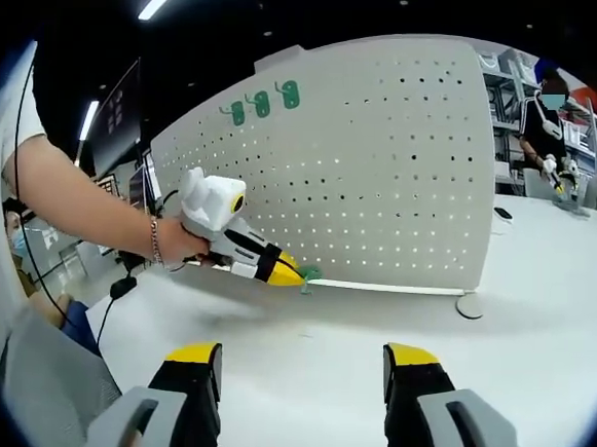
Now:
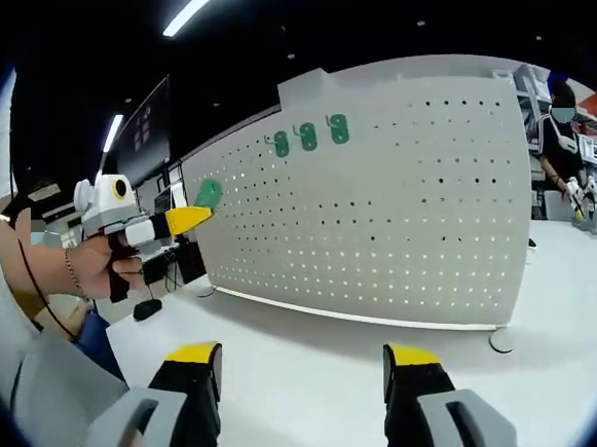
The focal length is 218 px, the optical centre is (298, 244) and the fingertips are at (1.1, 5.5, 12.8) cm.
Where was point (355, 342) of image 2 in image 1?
[323, 307]
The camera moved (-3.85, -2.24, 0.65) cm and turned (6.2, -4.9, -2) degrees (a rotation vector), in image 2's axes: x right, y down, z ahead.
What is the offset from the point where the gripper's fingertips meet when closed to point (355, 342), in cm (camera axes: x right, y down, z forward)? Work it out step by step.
Match in image 1: (323, 307)
Lens distortion: too large to triangulate
Depth ≈ 31.1 cm
Right of the camera ≈ 8.9 cm
Down from the camera ≈ 15.5 cm
Offset = (right, down, depth) - fingertips = (8.9, 15.5, 31.1) - (1.1, 5.5, 12.8) = (7.8, 10.0, 18.3) cm
Between the fingers? no
